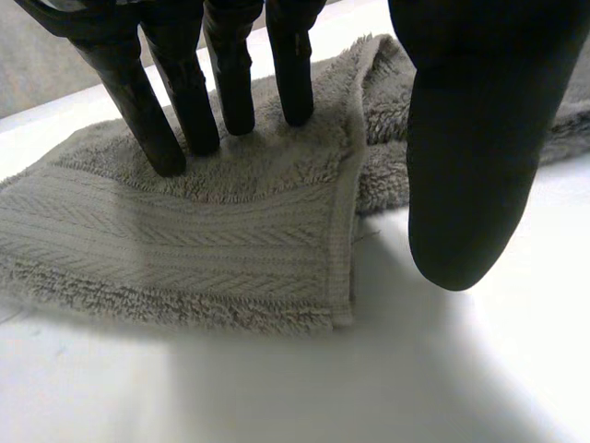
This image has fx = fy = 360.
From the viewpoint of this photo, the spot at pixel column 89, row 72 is 603 millimeters away.
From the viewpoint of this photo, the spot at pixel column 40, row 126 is 455 millimeters away.
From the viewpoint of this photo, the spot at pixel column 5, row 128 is 521 millimeters away.
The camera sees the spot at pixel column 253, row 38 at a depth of 591 millimeters.
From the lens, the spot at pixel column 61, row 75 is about 595 millimeters away.
